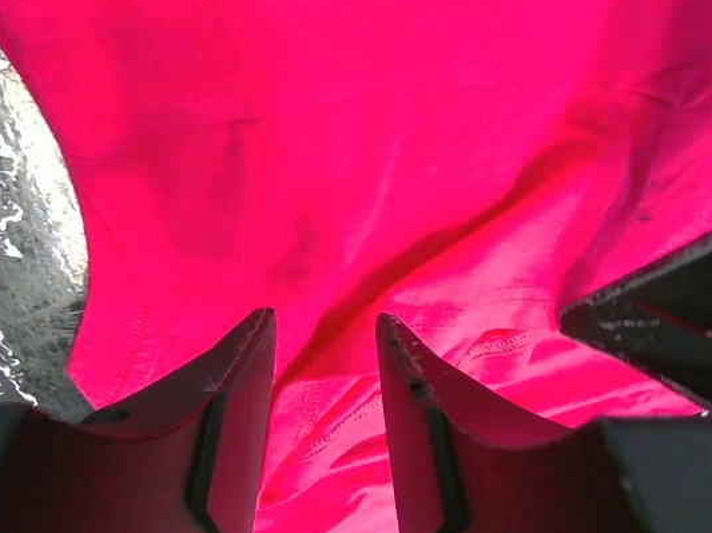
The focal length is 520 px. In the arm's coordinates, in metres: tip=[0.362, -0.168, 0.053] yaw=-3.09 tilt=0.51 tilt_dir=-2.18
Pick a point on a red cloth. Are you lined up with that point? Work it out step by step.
Red cloth: pixel (446, 131)
Where the gripper would land: (299, 279)
Gap right in the picture ≈ 0.052 m
Gap up in the picture ≈ 0.045 m
Picture right, in the arm's axes = (cos(yaw), sin(yaw)) = (cos(-3.09), sin(-3.09)) = (-0.999, -0.052)
Picture up, in the arm's axes = (-sin(yaw), cos(yaw)) = (0.052, -0.999)
Move = gap right × picture right + gap up × picture up = 0.052 × (-0.999, -0.052) + 0.045 × (0.052, -0.999) = (-0.050, -0.048) m
New position = tip + move = (0.362, -0.168) + (-0.050, -0.048) = (0.312, -0.216) m
Distance to move = √((-0.050)² + (-0.048)²) = 0.069 m
Lined up (within 0.02 m)? 0.069 ≥ 0.02, so no
